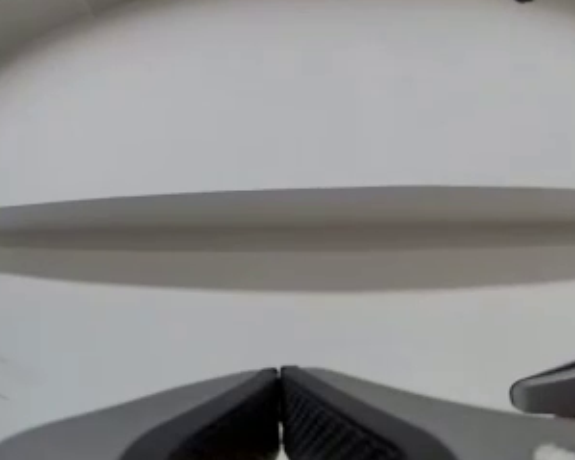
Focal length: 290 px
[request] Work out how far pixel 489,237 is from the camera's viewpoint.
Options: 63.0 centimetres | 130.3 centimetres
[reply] 63.0 centimetres
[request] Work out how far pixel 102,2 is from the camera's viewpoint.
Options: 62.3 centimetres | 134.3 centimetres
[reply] 134.3 centimetres
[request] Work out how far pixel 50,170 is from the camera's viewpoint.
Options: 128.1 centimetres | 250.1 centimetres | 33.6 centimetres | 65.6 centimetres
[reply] 65.6 centimetres
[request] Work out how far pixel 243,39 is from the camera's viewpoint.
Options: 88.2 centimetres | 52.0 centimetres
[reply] 88.2 centimetres
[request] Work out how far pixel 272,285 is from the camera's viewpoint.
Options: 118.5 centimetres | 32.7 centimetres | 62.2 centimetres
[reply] 62.2 centimetres
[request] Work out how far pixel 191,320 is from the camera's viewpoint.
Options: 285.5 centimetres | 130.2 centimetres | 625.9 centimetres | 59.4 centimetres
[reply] 59.4 centimetres
